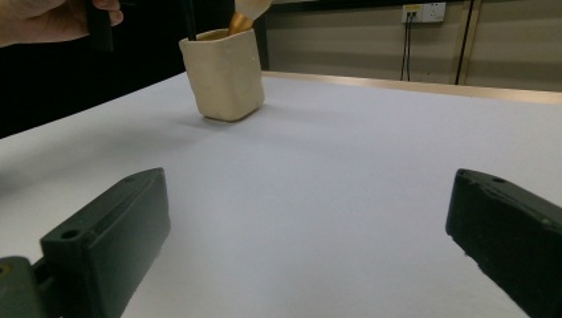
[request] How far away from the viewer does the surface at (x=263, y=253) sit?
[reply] 199 mm.
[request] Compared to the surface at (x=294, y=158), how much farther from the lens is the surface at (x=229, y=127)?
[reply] 86 mm.
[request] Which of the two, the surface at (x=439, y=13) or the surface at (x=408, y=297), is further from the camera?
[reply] The surface at (x=439, y=13).
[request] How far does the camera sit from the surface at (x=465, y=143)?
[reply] 279 mm.
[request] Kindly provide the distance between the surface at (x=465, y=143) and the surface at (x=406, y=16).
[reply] 1233 mm.
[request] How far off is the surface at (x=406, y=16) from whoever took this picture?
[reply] 1276 mm.
